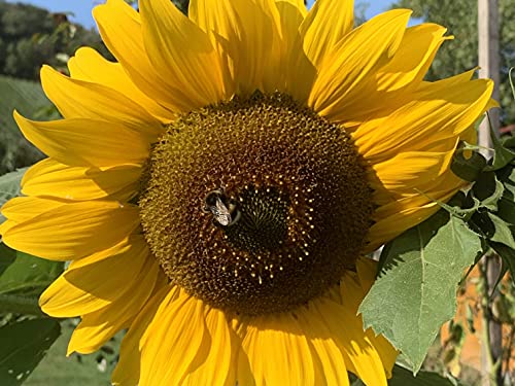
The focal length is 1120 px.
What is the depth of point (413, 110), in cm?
61.4
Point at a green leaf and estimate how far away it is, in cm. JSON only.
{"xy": [419, 284], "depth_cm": 58.8}
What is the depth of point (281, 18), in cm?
61.7
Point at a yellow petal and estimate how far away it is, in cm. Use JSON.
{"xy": [424, 118], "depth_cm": 61.0}
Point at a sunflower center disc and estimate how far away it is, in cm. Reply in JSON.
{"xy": [256, 205], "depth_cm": 64.4}
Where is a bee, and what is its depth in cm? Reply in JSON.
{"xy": [220, 207], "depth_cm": 62.7}
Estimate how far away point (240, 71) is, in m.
0.64
